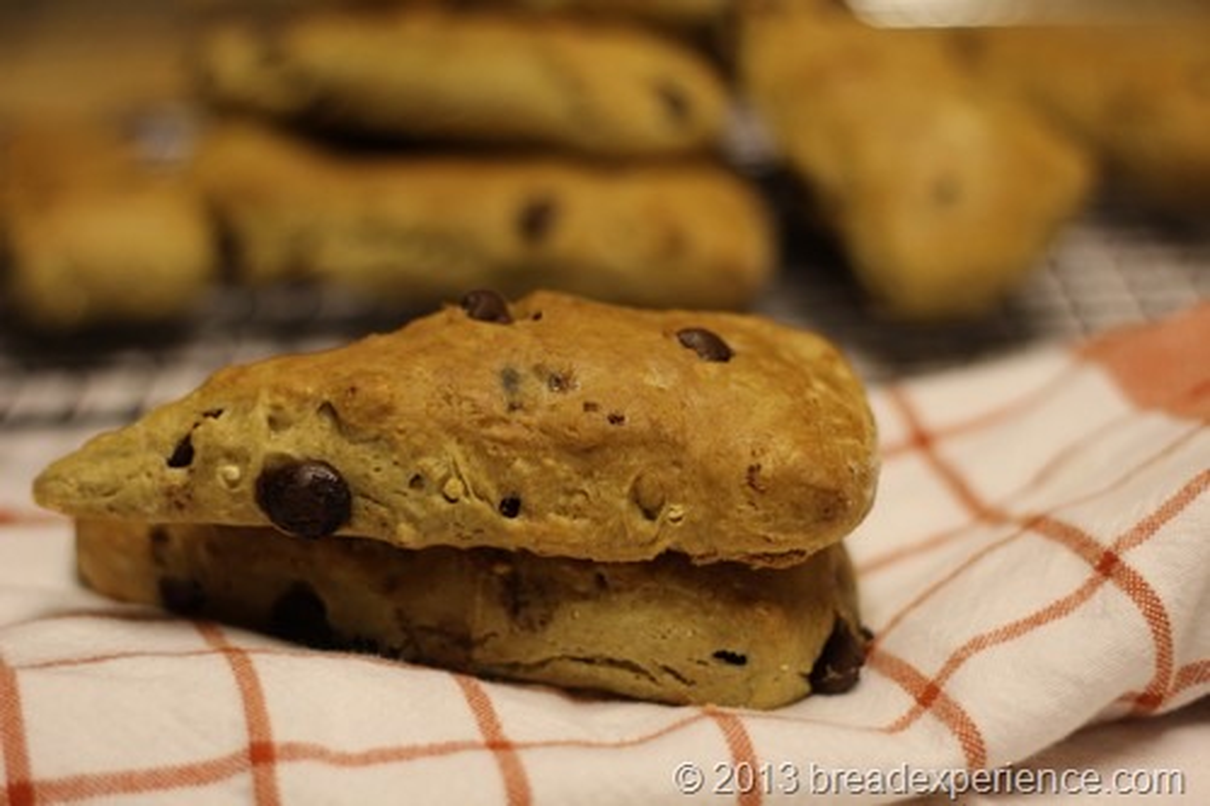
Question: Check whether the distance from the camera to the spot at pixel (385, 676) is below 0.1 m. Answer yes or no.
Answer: no

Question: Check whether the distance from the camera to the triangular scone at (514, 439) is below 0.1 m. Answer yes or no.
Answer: no

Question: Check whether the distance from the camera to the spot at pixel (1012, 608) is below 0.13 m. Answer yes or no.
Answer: no

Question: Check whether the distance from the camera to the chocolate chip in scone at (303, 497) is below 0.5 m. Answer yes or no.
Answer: yes

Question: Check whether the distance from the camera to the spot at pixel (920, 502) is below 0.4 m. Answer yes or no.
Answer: yes

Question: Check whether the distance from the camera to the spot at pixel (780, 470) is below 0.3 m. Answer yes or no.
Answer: yes

